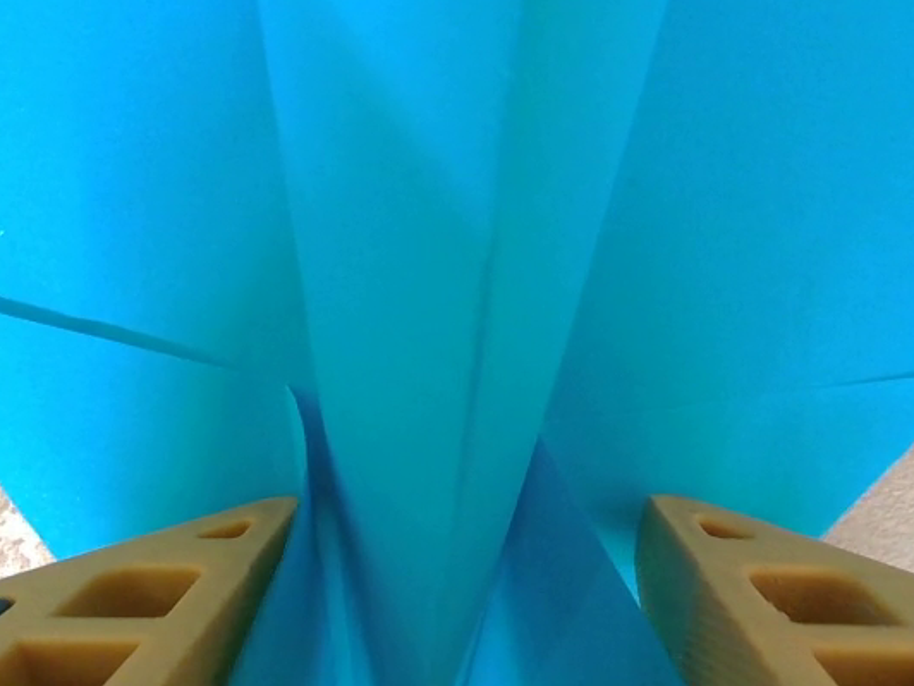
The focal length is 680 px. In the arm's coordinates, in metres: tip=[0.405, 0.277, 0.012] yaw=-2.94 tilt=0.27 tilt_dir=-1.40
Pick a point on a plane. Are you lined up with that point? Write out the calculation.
Plane: at (476, 219)
Spot straight below the gripper: (476, 527)
Offset right in the image: about 0.000 m
Offset up in the image: about 0.043 m
Image right, in the arm's axes = (cos(yaw), sin(yaw)) = (cos(-2.94), sin(-2.94)) = (-0.980, -0.200)
Image up, in the arm's axes = (-sin(yaw), cos(yaw)) = (0.200, -0.980)
Move = offset right * image right + offset up * image up = 0.000 * (-0.980, -0.200) + 0.043 * (0.200, -0.980) = (0.009, -0.042) m
New position = tip + move = (0.405, 0.277) + (0.009, -0.042) = (0.414, 0.235) m
Length of the move = sqrt(0.009^2 + (-0.042)^2) = 0.043 m
Lined up (within 0.02 m)? 0.043 >= 0.02, so no
